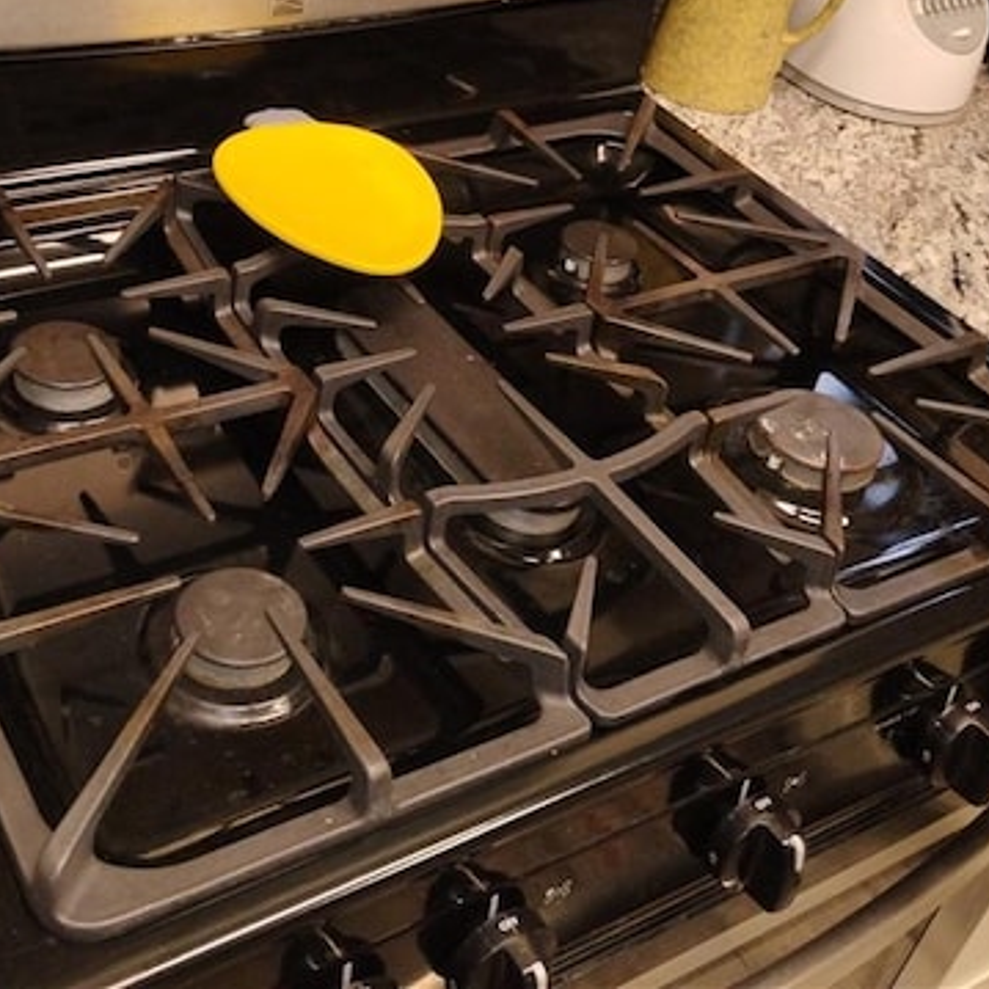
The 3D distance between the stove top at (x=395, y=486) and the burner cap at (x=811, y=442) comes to 1 foot.
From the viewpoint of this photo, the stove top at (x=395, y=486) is 4 feet away.
